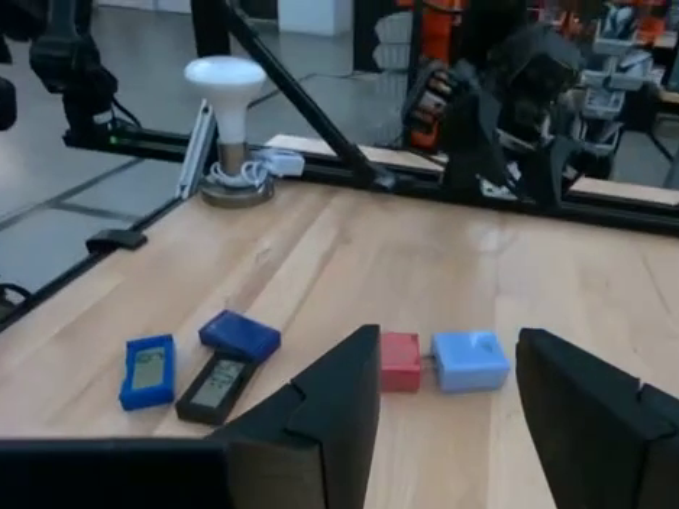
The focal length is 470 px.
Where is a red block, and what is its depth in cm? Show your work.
Position in the image: (400, 360)
Endpoints: (400, 332), (402, 390)
Apparent size = sqrt((402 - 400)^2 + (390 - 332)^2) = 58 px
True size: about 4.7 cm
Depth = focal length * true size / apparent size = 470 * 4.7 / 58 = 38.1 cm
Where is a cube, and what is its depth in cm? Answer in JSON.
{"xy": [471, 360], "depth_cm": 37.6}
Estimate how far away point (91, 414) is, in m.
0.336
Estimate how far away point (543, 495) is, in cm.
31.1
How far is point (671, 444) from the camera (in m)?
0.056
